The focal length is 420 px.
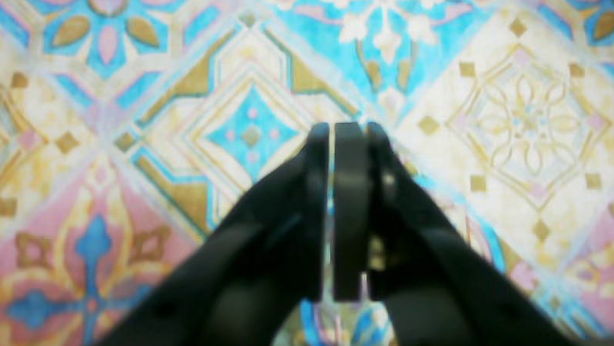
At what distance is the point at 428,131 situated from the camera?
0.18 metres

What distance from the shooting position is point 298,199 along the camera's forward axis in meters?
0.09

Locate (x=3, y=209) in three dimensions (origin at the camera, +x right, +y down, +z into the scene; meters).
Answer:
(-0.121, 0.015, 0.179)

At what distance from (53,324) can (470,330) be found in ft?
0.55

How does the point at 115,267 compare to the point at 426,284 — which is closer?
the point at 426,284

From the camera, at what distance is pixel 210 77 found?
19.0 centimetres

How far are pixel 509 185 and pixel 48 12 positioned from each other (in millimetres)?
219

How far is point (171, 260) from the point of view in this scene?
0.567 feet

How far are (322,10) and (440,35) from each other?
5.7 centimetres

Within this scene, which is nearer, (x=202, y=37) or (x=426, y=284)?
(x=426, y=284)

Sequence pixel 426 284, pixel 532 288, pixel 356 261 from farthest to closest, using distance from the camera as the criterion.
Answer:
pixel 532 288 → pixel 356 261 → pixel 426 284

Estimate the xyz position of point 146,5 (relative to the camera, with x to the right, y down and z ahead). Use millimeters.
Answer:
(-72, -76, 197)

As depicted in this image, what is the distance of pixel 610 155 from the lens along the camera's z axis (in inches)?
6.99

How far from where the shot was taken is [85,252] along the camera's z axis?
0.574 ft

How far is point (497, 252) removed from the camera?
6.67 inches

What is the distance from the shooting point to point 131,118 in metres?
0.19

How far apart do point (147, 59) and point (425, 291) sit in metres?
0.17

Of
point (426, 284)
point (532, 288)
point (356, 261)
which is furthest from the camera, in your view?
point (532, 288)

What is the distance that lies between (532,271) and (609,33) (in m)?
0.12

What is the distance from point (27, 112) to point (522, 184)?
0.21 metres

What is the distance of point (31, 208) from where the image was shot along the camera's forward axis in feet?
0.59

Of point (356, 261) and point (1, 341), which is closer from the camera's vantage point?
point (356, 261)

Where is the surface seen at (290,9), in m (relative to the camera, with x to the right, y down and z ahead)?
(-0.007, -0.076, 0.196)
